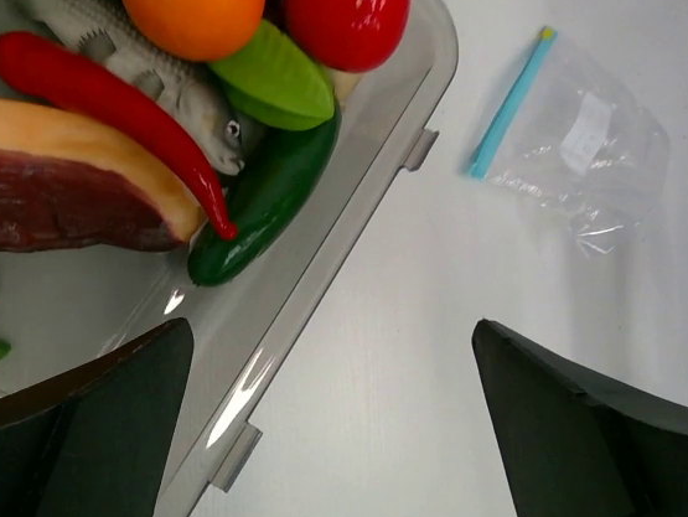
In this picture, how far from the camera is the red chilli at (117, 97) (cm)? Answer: 25.9 cm
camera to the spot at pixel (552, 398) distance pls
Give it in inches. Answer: 3.8 in
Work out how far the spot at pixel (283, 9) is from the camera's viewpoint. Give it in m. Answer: 0.305 m
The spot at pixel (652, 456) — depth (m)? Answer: 0.066 m
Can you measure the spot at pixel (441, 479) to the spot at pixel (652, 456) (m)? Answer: 0.402 m
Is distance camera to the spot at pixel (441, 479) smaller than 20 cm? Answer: no
